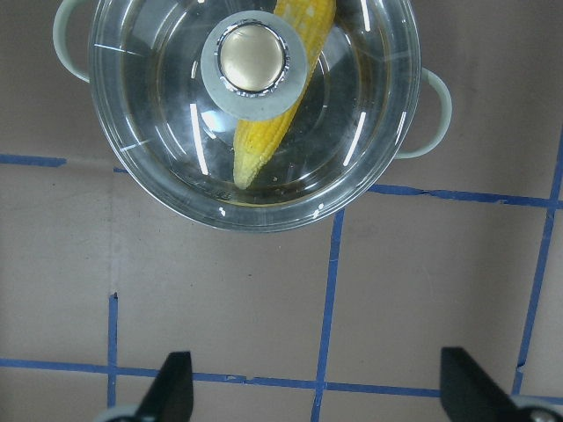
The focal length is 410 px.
Along where the gripper points, the separation between its tips and the corn seen at (310,17) is nineteen centimetres.
The lateral offset of the lid seen at (190,75) from the gripper fingertips is ten centimetres to the left.
Only counting the approach direction, the lid seen at (190,75) is forward of the fingertip plane by twenty-five centimetres.
In image space, the end effector points at the corn seen at (310,17) after moving up.
